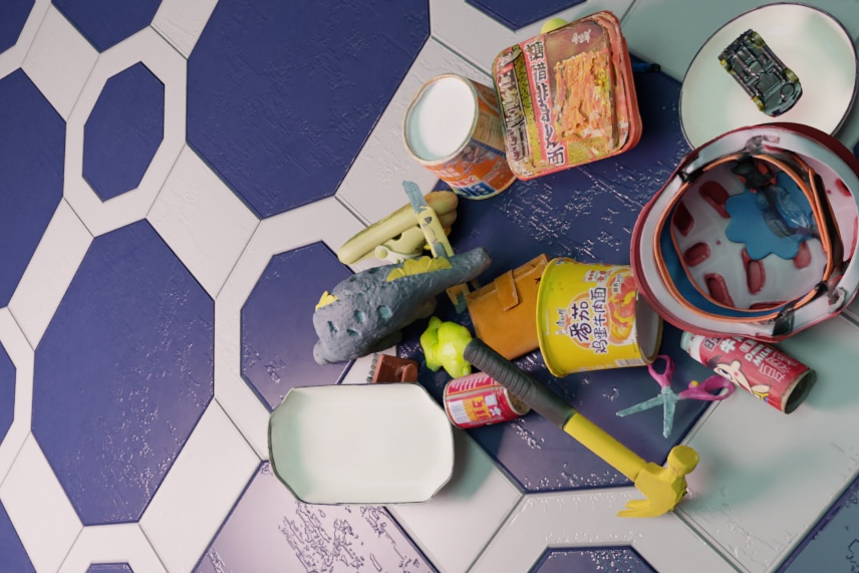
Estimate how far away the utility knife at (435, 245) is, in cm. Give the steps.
Edges: (410, 181), (465, 310)
Physical span across the line of sight ≈ 18.4 cm
Span in pixels = sqrt((465 - 410)^2 + (310 - 181)^2) = 140 px
Focal length ≈ 920 px
Distance from the camera = focal length * physical span / span in pixels = 920 * 18.4 / 140 = 120.9 cm
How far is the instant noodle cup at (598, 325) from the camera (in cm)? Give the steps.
Edges: (535, 318), (661, 319)
Physical span across the line of sight ≈ 14.1 cm
Span in pixels = sqrt((661 - 535)^2 + (319 - 318)^2) = 126 px
Distance from the camera = focal length * physical span / span in pixels = 920 * 14.1 / 126 = 103.0 cm
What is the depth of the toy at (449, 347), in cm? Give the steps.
Edges: (451, 321), (451, 377)
Physical span across the line of sight ≈ 7.4 cm
Span in pixels = 377 - 321 = 56 px
Distance from the camera = focal length * physical span / span in pixels = 920 * 7.4 / 56 = 121.6 cm
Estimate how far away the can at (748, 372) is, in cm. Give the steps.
Edges: (683, 332), (802, 401)
Physical span across the line of sight ≈ 14.5 cm
Span in pixels = sqrt((802 - 683)^2 + (401 - 332)^2) = 138 px
Distance from the camera = focal length * physical span / span in pixels = 920 * 14.5 / 138 = 96.7 cm
